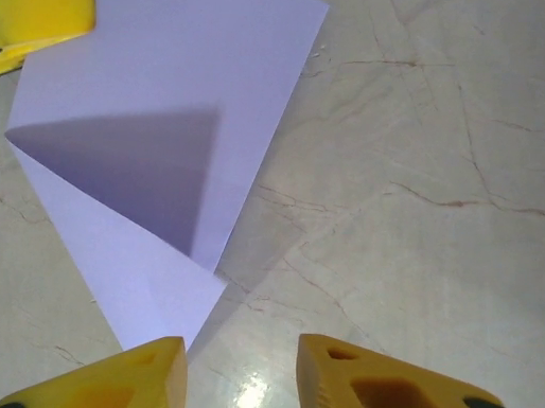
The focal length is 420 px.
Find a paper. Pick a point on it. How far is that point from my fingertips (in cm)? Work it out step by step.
Where the fingertips would meet: pixel (240, 358), depth ≈ 9.3 cm
Paper: pixel (145, 118), depth ≈ 15.2 cm
Forward = object depth - fingertip depth = 15.2 - 9.3 = 5.9 cm
Right of the fingertips ≈ -3.4 cm
Down from the fingertips ≈ -6.6 cm
Straight-line distance = √(forward² + right² + down²) = √(5.9² + (-3.4)² + (-6.6)²) = 9.5 cm
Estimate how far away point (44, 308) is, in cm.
23.4
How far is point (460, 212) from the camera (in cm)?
14.5
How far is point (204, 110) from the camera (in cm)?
15.4
